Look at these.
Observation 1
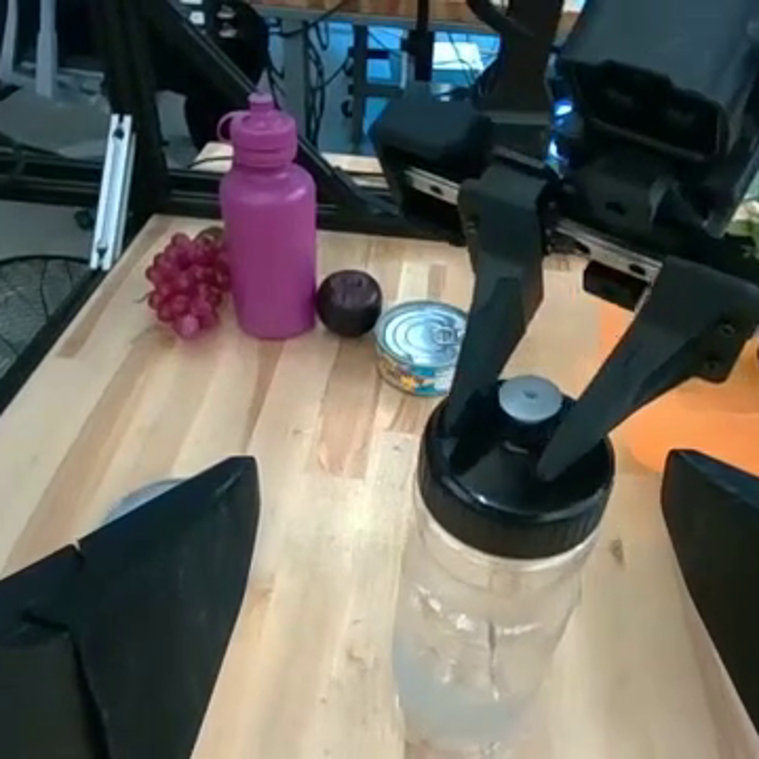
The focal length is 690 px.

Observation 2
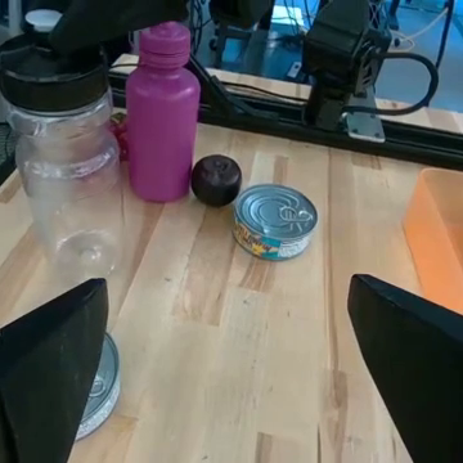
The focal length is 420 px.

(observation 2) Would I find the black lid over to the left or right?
left

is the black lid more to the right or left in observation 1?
right

